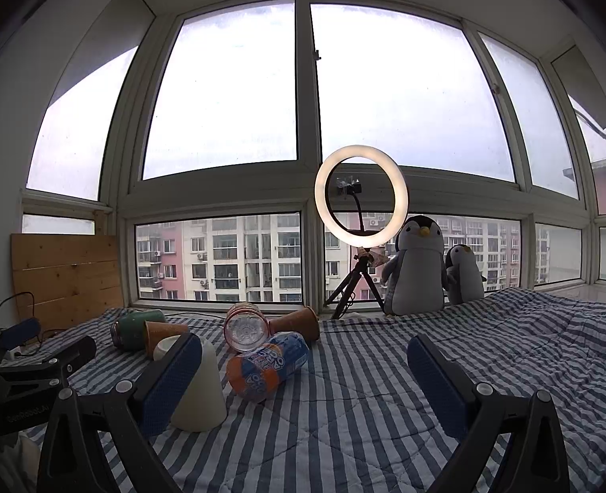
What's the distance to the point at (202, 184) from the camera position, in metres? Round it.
roughly 0.72 m
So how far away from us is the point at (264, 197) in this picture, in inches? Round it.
roughly 28 in
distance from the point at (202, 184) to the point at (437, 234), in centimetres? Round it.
roughly 73 cm
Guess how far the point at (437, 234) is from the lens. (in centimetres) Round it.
roughly 63 cm
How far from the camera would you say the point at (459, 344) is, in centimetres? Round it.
roughly 37 cm
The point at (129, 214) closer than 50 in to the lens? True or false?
true
